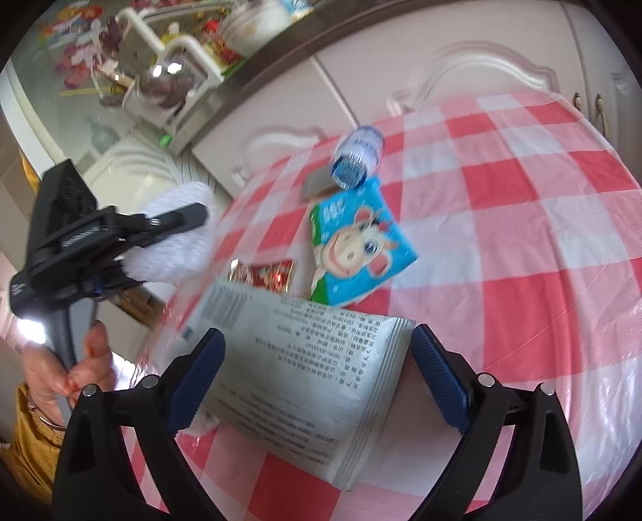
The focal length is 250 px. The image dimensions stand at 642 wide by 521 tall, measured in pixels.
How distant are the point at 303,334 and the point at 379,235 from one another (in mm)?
78

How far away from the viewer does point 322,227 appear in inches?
7.91

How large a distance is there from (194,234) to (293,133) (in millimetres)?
331

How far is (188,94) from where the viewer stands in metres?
0.366

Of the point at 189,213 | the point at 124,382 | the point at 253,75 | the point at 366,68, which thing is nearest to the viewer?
the point at 189,213

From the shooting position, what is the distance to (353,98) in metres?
0.315

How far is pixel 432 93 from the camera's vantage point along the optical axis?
10.29 inches

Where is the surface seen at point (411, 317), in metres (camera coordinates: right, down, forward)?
(0.052, 0.031, 0.126)

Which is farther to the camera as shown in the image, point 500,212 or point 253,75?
point 253,75

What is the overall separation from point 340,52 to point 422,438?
416 mm

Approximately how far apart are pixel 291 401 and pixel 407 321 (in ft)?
0.245

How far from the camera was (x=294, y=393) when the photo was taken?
0.117 metres

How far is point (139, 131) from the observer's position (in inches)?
18.16

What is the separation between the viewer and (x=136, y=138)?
46.0cm

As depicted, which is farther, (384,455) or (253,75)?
(253,75)

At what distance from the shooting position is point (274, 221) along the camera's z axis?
296mm

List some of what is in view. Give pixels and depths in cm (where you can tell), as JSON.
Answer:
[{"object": "small red wrapper", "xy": [269, 275], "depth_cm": 20.1}, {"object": "plastic bottle", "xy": [358, 156], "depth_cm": 19.6}, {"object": "grey printed packet", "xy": [305, 377], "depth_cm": 12.0}, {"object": "blue cartoon-cow pouch", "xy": [356, 245], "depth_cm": 16.0}, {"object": "dish rack", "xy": [193, 43]}]

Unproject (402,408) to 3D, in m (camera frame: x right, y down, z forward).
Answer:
(0.041, 0.071, 0.097)
